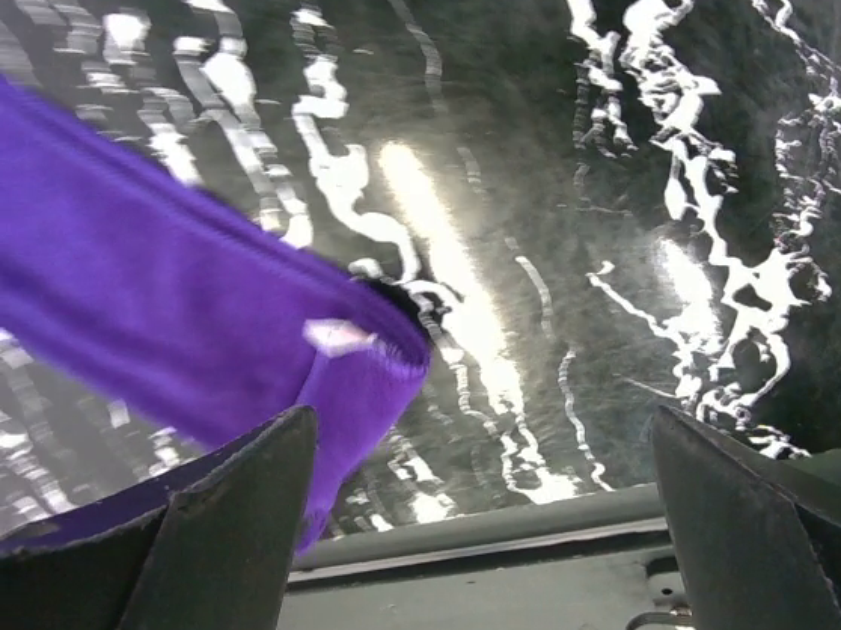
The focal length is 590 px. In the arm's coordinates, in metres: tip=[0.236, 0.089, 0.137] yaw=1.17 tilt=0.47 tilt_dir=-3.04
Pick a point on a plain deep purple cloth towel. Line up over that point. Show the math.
Plain deep purple cloth towel: at (139, 285)
Where the gripper would land: (551, 264)
Error right in the picture ~ -0.211 m
Error up in the picture ~ -0.022 m
Picture right, in the arm's axes = (cos(yaw), sin(yaw)) = (cos(1.17), sin(1.17)) = (0.390, 0.921)
Picture up, in the arm's axes = (-sin(yaw), cos(yaw)) = (-0.921, 0.390)
Move = error right * picture right + error up * picture up = -0.211 * (0.390, 0.921) + (-0.022) * (-0.921, 0.390) = (-0.062, -0.203) m
New position = tip + move = (0.236, 0.089) + (-0.062, -0.203) = (0.174, -0.114) m
Length of the move = sqrt((-0.062)**2 + (-0.203)**2) = 0.212 m
Lined up to begin with (within 0.02 m)? 0.212 >= 0.02, so no
